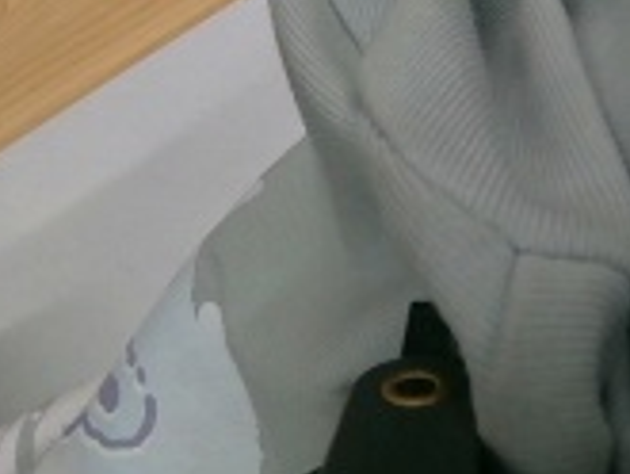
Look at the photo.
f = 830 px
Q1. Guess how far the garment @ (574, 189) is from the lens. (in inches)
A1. Approximately 2.8 inches.

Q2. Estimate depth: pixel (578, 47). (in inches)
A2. Approximately 3.0 inches.

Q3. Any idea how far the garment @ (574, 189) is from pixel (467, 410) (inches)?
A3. Approximately 0.9 inches.

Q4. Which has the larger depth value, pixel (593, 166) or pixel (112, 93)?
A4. Pixel (112, 93).

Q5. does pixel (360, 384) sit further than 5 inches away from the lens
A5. No.

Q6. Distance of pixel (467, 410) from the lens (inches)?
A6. Approximately 2.9 inches.

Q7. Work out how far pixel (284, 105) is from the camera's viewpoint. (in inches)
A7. Approximately 14.9 inches.

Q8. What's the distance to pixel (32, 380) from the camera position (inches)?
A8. Approximately 15.2 inches.

